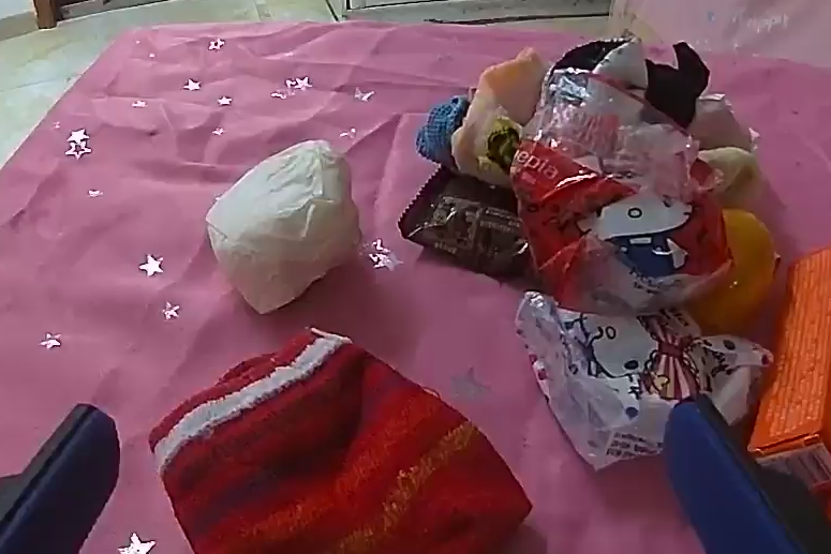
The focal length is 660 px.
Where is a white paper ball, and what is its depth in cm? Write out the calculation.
Position in the image: (284, 225)
Opposite edges: (223, 271), (349, 177)
Apparent size = √((349 - 223)² + (271 - 177)²) = 157 px
Physical size ≈ 5.0 cm
Distance = focal length × physical size / apparent size = 660 × 5.0 / 157 = 21.0 cm
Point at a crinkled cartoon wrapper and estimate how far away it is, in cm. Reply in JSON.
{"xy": [617, 370], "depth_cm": 16.6}
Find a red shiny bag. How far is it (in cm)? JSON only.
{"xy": [607, 213], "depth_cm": 17.2}
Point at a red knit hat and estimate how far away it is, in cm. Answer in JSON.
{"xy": [340, 503], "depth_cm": 13.6}
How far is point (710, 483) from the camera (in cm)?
9.0
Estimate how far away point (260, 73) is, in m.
0.347
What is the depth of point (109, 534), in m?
0.148
